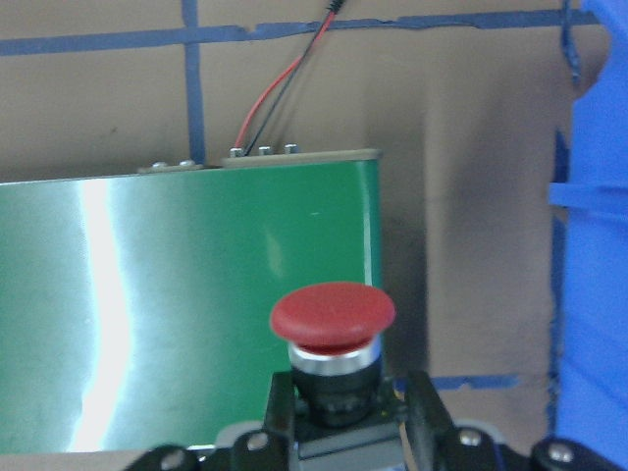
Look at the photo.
From the lens, the spot at pixel (211, 326) is about 10 inches away.
The spot at pixel (337, 324) lies at a distance from the spot at pixel (211, 326) of about 5 inches.
Ranking the spot at pixel (519, 241) and the spot at pixel (337, 324) by depth, the farther comes out as the spot at pixel (519, 241).
The distance between the camera and the spot at pixel (240, 80) comes out to 12 inches.
